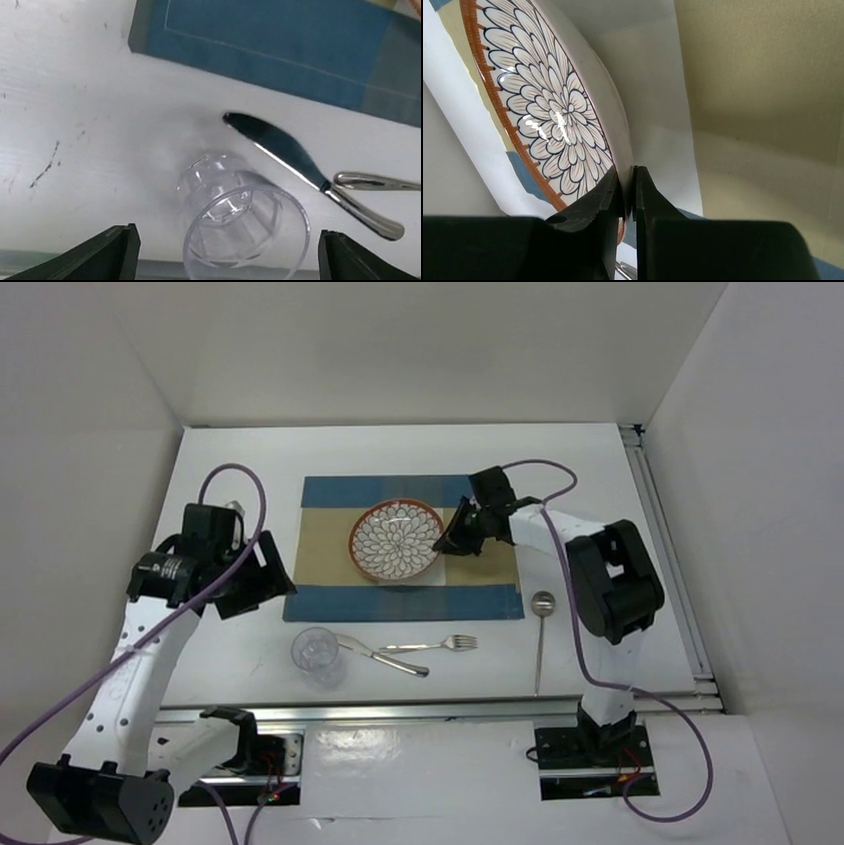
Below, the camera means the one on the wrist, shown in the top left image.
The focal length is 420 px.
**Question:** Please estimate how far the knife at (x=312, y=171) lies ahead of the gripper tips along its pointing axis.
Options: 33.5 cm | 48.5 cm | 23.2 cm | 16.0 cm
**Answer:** 16.0 cm

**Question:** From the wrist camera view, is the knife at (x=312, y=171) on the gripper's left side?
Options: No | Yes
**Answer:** No

